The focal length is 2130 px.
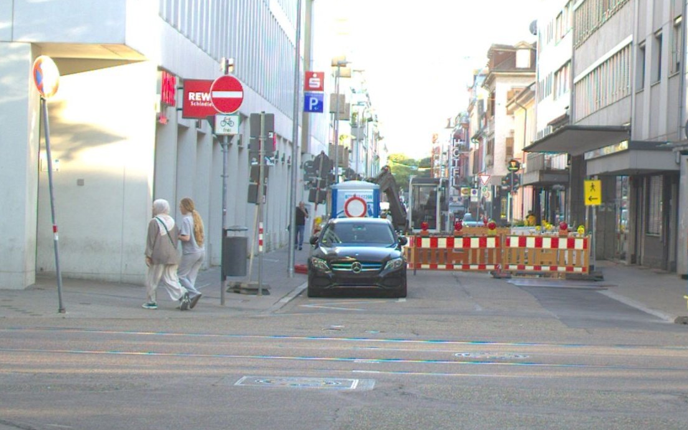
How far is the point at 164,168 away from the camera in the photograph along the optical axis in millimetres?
36607

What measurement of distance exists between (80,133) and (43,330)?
11716 mm

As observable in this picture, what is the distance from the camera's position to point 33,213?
109 ft

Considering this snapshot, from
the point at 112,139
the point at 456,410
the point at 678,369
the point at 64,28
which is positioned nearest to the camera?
the point at 456,410

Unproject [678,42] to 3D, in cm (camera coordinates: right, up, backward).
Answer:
(951, 488, -6043)

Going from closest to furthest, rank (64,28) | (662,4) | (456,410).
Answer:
(456,410) → (64,28) → (662,4)

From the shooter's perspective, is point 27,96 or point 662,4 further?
point 662,4

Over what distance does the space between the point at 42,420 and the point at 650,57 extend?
5379 centimetres

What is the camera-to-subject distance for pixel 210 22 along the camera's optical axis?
142ft

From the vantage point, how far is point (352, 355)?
74.0 feet

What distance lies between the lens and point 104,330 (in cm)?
2613

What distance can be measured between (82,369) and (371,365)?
3.19 meters

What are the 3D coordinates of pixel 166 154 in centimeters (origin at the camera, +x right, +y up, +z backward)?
(-303, 103, -3665)

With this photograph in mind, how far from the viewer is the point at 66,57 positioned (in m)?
35.4

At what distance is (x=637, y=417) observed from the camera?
16441mm

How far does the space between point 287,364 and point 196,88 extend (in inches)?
781

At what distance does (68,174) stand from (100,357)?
15564 millimetres

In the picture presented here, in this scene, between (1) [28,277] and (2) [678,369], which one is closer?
(2) [678,369]

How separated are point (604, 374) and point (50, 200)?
14.6 m

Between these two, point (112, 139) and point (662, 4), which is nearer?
point (112, 139)

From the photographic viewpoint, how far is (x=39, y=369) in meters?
19.6

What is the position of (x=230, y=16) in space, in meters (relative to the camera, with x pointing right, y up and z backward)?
(-2.53, 4.40, -47.76)

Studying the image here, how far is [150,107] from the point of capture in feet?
120
